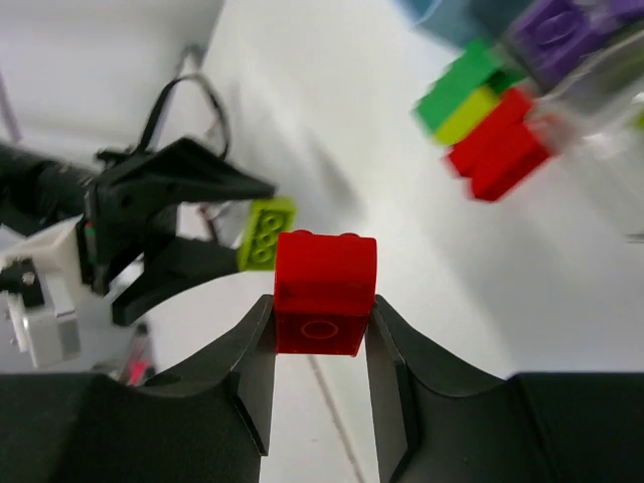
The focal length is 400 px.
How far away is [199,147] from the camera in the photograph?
0.300m

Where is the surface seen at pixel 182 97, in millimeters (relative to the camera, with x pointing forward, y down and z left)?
(746, -283, 278)

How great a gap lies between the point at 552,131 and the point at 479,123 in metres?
0.064

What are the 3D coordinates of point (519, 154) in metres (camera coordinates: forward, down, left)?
(0.234, -0.055, -0.113)

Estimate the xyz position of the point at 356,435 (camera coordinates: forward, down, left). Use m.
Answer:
(0.380, 0.182, -0.026)

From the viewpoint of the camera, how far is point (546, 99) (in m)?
0.192

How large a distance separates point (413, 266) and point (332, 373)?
0.154 m

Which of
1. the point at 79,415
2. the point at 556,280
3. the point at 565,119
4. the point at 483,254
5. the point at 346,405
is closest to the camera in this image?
the point at 79,415

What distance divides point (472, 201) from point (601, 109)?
0.095m

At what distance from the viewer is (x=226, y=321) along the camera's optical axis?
0.579 metres

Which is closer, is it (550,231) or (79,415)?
(79,415)

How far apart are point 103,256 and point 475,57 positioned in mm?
272

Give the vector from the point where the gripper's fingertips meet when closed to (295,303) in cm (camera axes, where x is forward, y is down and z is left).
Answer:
(-2.0, -0.3, 0.8)

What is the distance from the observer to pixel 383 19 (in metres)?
0.360

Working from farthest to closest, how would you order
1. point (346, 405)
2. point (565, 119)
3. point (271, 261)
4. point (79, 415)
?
point (346, 405), point (271, 261), point (565, 119), point (79, 415)

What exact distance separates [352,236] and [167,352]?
0.770 metres

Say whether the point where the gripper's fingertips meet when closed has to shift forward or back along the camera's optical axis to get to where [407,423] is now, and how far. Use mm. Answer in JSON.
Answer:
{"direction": "back", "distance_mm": 77}

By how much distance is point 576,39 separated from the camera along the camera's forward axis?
0.198 m

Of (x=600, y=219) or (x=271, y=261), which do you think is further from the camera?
(x=271, y=261)

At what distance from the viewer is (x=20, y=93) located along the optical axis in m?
0.727

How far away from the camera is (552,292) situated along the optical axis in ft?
0.810

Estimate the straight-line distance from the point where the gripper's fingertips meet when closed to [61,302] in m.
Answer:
0.147

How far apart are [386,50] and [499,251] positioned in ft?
0.687

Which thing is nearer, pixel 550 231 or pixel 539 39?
pixel 539 39

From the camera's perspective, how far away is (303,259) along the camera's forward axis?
0.128 m

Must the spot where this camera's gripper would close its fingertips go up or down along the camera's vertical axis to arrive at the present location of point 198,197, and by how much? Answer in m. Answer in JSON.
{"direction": "up", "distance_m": 0.055}

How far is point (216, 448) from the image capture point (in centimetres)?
6.1
